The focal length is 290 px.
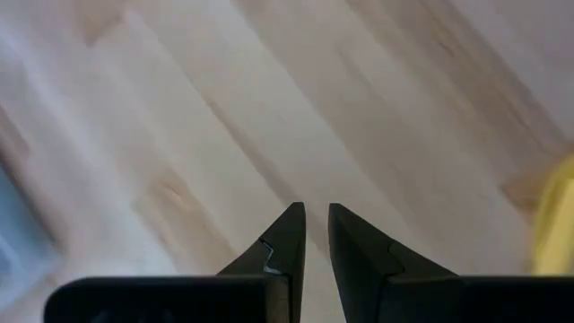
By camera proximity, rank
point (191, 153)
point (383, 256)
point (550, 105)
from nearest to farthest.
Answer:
point (383, 256)
point (550, 105)
point (191, 153)

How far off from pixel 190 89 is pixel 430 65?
12.3 centimetres

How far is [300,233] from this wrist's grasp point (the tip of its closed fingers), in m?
0.03

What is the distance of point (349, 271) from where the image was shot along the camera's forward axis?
0.08 metres

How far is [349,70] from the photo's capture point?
0.454 ft

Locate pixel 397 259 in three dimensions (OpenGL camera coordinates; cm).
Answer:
(2.4, -2.1, -6.4)

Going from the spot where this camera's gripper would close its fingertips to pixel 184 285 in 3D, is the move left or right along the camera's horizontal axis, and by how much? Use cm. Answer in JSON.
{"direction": "left", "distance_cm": 2.3}

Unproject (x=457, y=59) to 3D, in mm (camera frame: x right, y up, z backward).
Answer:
(74, 46, -126)

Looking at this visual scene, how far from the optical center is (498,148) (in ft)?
0.42

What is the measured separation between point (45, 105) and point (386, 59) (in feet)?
0.71

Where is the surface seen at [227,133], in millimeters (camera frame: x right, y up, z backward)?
(-34, 17, -159)

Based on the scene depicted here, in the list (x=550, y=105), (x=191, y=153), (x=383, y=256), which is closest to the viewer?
(x=383, y=256)

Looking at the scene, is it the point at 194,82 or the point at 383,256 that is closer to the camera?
the point at 383,256

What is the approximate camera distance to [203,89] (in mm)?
159

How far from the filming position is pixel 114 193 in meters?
0.18

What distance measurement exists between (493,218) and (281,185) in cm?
10.1

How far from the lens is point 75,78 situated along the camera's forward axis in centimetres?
18.1

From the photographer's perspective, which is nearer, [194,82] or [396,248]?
[396,248]

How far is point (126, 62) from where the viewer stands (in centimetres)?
17.0

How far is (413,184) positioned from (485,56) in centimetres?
6.3

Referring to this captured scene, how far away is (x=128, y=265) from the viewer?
0.620 ft

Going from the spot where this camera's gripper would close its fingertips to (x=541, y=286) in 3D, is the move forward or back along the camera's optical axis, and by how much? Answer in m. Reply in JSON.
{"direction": "back", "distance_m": 0.075}

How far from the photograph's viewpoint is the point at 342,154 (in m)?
0.14

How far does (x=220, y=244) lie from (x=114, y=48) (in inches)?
5.20

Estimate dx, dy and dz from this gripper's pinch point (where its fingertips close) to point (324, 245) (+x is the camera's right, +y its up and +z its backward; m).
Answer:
(0.008, -0.024, -0.043)

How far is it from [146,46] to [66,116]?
0.08 meters

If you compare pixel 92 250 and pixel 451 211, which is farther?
pixel 92 250
